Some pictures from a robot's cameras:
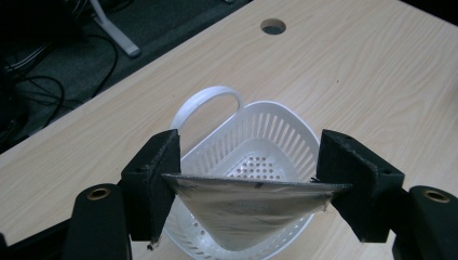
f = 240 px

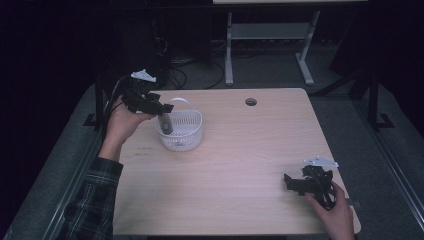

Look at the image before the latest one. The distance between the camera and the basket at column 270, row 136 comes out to 28.5 cm.
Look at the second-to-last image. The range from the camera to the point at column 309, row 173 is 24.5 cm.
